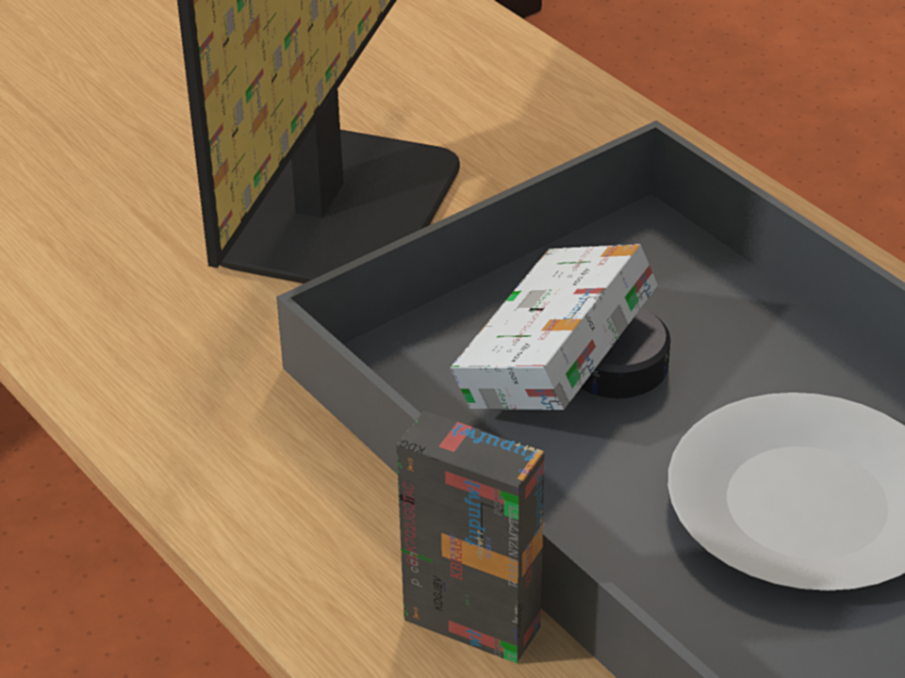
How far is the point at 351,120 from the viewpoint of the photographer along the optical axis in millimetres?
1897

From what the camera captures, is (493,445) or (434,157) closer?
(493,445)

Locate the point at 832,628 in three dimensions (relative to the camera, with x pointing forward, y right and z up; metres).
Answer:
(1.396, 0.266, -0.203)

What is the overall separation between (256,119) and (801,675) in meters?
0.583

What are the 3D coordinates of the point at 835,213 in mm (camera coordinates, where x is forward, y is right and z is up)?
(2789, 535, 176)

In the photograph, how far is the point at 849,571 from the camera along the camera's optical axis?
1.420 metres

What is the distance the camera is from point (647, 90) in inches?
119.47

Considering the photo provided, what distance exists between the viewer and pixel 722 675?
53.71 inches

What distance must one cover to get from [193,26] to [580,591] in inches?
18.61

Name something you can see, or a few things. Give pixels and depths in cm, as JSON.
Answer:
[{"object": "plate", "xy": [796, 490], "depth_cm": 149.6}]

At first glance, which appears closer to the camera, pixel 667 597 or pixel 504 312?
pixel 667 597

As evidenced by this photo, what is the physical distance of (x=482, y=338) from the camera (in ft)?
5.090

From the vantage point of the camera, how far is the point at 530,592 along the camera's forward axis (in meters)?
1.357

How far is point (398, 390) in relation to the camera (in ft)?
5.231

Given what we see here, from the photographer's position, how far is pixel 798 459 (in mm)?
1522

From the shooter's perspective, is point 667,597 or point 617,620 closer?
point 617,620

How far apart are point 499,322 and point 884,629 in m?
0.381

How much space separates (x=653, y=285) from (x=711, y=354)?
0.268 feet
